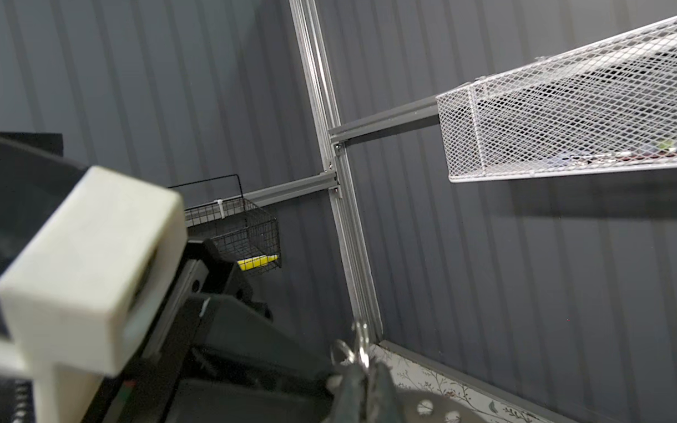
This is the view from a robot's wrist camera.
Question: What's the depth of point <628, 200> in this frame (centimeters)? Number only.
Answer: 41.5

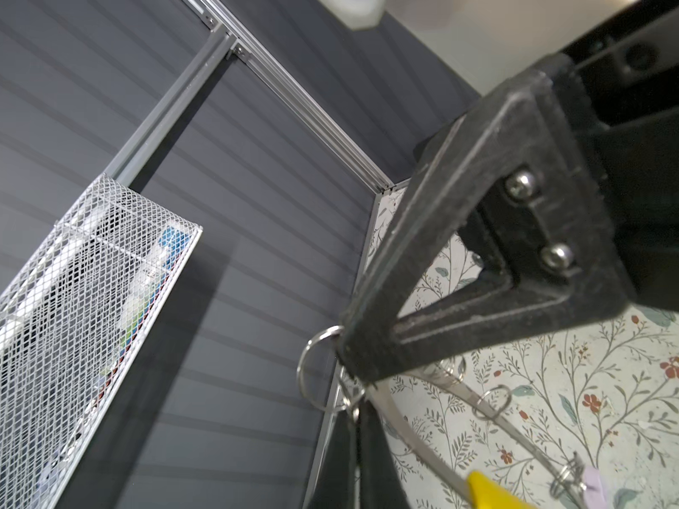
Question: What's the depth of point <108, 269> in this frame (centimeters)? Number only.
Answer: 34.6

